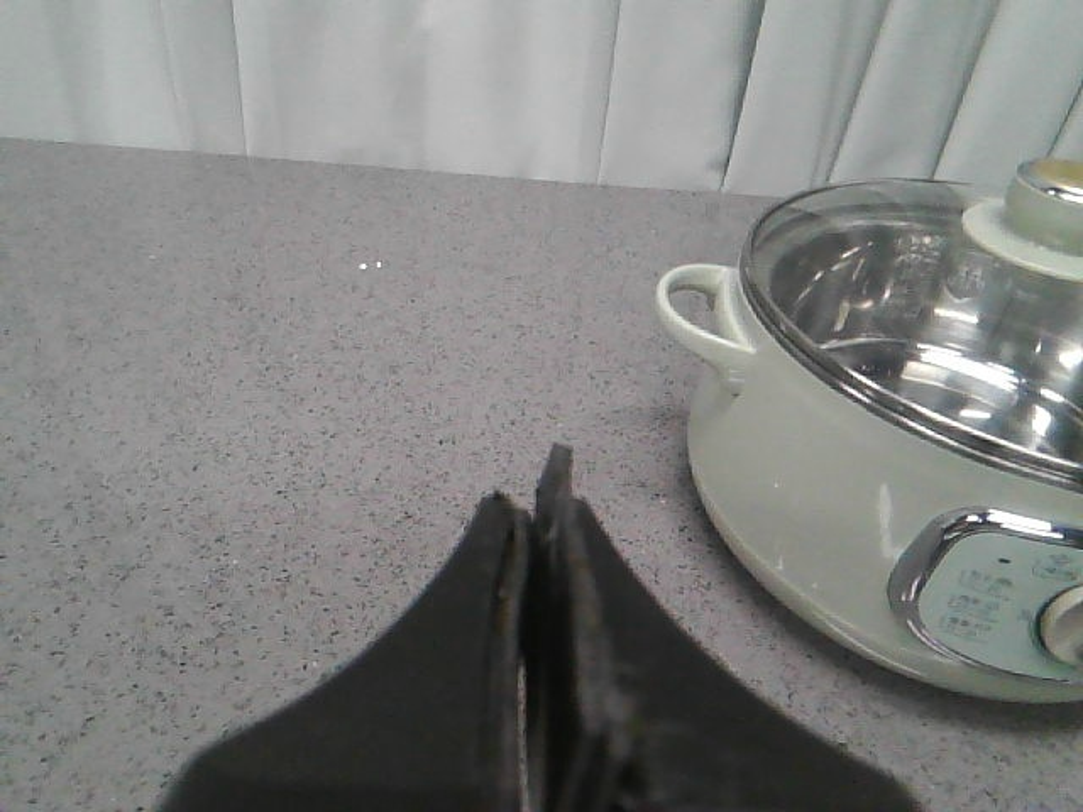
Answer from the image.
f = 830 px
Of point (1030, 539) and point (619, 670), point (619, 670) is higher.
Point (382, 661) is twenty-four centimetres above the tabletop.
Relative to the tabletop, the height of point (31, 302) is zero centimetres.
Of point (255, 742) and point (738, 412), point (738, 412) is lower.
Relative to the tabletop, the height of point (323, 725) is twenty-five centimetres.
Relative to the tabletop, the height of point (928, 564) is nine centimetres.
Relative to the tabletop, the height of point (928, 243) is eleven centimetres.
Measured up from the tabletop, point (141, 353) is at zero centimetres.
